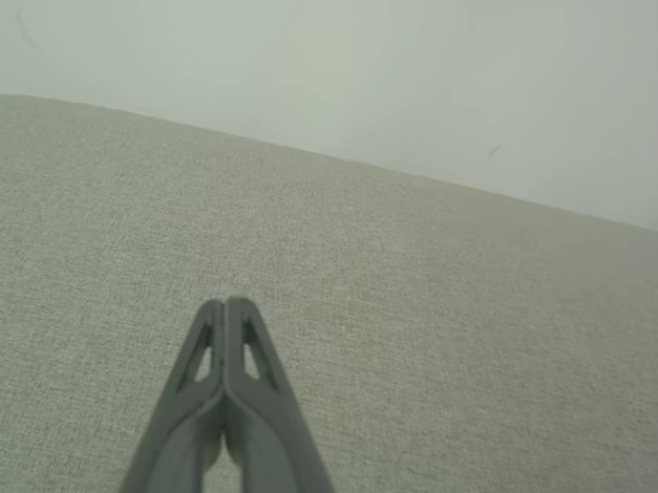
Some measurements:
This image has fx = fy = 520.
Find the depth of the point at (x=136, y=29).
Looking through the camera, the point at (x=136, y=29) is about 22.4 inches away.
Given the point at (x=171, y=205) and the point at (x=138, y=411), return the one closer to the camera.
Of the point at (x=138, y=411) and the point at (x=171, y=205), the one nearer the lens is the point at (x=138, y=411).
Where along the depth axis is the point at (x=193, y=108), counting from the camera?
From the viewpoint of this photo, the point at (x=193, y=108) is 24.5 inches away.
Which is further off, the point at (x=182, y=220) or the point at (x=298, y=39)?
Measured from the camera, the farther of the point at (x=182, y=220) and the point at (x=298, y=39) is the point at (x=298, y=39).
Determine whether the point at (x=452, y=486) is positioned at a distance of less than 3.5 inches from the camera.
no
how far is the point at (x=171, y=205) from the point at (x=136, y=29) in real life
The Euclidean distance from the point at (x=136, y=29) to the point at (x=171, y=205) measures 14.0 inches.
